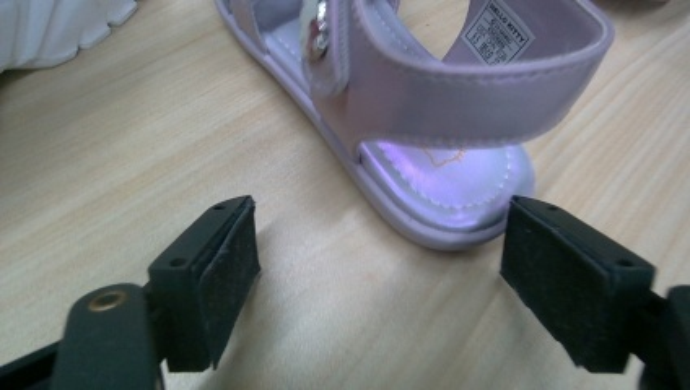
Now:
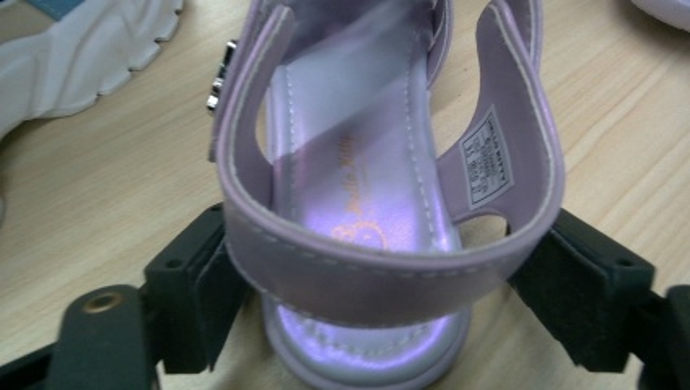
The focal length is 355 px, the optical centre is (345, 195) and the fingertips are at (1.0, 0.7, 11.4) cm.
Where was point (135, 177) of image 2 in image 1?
[125, 121]
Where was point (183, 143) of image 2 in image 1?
[168, 91]
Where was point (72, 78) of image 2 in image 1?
[53, 28]
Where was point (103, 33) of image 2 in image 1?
out of view
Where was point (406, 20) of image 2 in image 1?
out of view
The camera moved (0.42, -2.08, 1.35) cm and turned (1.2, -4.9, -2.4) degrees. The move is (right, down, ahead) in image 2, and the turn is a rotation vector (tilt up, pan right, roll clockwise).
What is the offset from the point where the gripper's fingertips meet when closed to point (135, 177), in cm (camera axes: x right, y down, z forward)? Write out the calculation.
Same point in image 1: (125, 121)
Lens distortion: small
Corrected for the turn = (125, 121) rotated by (-1.2, 4.9, 2.4) degrees = (169, 124)
Disparity in y = 124 - 177 = -53 px
Pixels from centre = 124 - 195 = -71 px
Depth = (focal length * move down - pixels from centre * move ahead) / disparity = (355 * (-2.08) - (-71) * 1.35) / (-53) = (-738.4 - (-95.85)) / (-53) = -642.55 / (-53) = 12.1 cm
Right of the camera = (x - centre x) * depth / focal length = (135 - 345) * 12.1 / 355 = -7.2 cm
Down from the camera = (y - centre y) * depth / focal length = (177 - 195) * 12.1 / 355 = -0.6 cm
From the fingertips = (right, down, depth) - fingertips = (-7.2, -0.6, 12.1) - (1.0, 0.7, 11.4) = (-8.2, -1.3, 0.7) cm
Between the fingers? no
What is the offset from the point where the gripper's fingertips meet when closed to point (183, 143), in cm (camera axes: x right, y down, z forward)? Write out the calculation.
Same point in image 1: (168, 91)
Lens distortion: small
Corrected for the turn = (168, 91) rotated by (-1.2, 4.9, 2.4) degrees = (209, 96)
Disparity in y = 96 - 143 = -47 px
Pixels from centre = 96 - 195 = -99 px
Depth = (focal length * move down - pixels from centre * move ahead) / disparity = (355 * (-2.08) - (-99) * 1.35) / (-47) = (-738.4 - (-133.65)) / (-47) = -604.75 / (-47) = 12.9 cm
Right of the camera = (x - centre x) * depth / focal length = (183 - 345) * 12.9 / 355 = -5.9 cm
Down from the camera = (y - centre y) * depth / focal length = (143 - 195) * 12.9 / 355 = -1.9 cm
From the fingertips = (right, down, depth) - fingertips = (-5.9, -1.9, 12.9) - (1.0, 0.7, 11.4) = (-6.9, -2.6, 1.5) cm
Between the fingers? no
